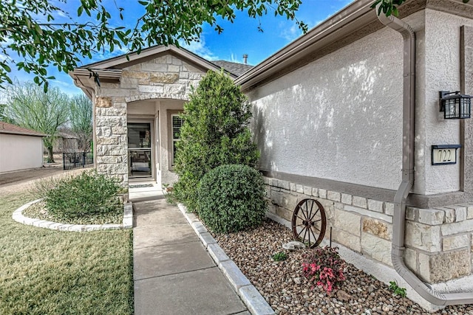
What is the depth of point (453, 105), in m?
2.652
